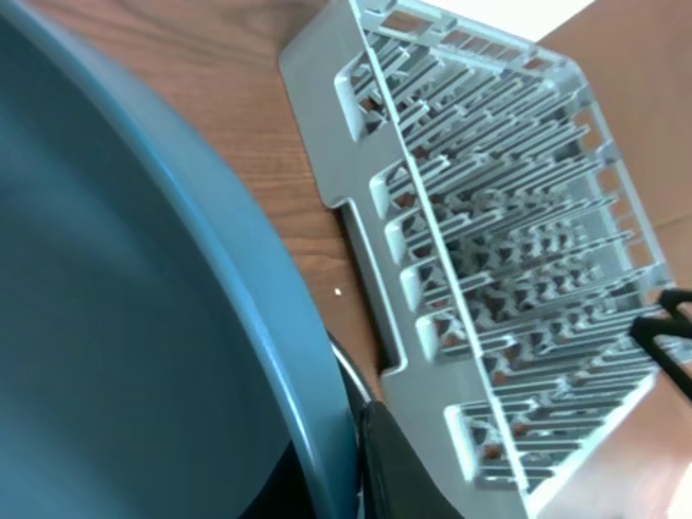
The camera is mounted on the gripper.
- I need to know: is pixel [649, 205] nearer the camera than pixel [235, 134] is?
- no
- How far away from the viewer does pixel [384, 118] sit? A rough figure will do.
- approx. 377 mm
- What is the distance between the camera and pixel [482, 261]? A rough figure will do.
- approx. 533 mm
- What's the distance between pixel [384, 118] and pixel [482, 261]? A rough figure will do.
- approx. 230 mm
